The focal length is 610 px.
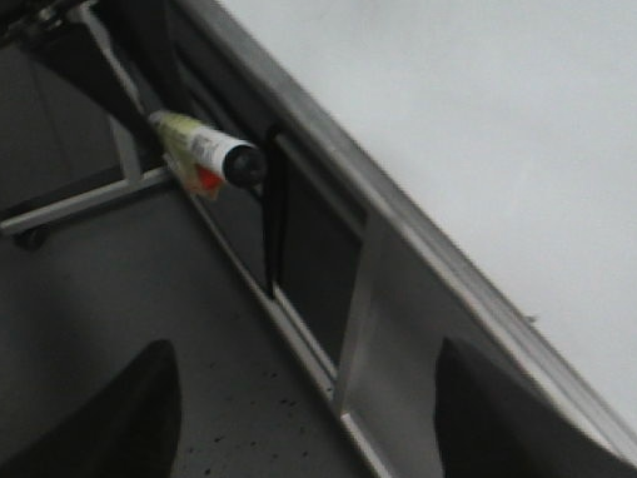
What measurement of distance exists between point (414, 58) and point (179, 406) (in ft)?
0.942

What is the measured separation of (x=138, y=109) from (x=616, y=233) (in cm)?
22.0

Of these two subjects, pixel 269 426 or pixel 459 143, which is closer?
pixel 459 143

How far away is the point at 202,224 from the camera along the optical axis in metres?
1.383

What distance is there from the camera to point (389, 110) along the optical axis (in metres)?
0.356

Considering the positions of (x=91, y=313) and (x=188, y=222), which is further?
(x=188, y=222)

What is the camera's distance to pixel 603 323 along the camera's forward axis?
0.277m

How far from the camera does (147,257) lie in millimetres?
1326

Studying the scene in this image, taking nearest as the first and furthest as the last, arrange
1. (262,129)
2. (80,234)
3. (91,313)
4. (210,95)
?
(262,129) → (210,95) → (91,313) → (80,234)

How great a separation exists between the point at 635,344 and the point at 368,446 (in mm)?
456

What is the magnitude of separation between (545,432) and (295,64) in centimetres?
35.3

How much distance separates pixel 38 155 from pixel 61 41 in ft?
3.575

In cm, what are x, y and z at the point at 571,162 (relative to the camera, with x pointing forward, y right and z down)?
(29.5, 12.1, -3.7)

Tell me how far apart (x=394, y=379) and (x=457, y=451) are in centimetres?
45.1

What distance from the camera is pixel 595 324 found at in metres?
0.278

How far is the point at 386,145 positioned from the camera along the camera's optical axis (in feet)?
1.158

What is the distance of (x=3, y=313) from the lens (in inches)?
48.56

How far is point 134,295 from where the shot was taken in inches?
49.93

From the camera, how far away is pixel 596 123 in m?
0.292

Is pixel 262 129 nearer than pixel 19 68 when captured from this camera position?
Yes

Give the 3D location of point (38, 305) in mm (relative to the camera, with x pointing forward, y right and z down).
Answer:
(1247, -565, 134)

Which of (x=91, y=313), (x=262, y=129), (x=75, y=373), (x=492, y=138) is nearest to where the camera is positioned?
(x=492, y=138)

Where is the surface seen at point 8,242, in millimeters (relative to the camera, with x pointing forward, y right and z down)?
(1333, -671, 6)
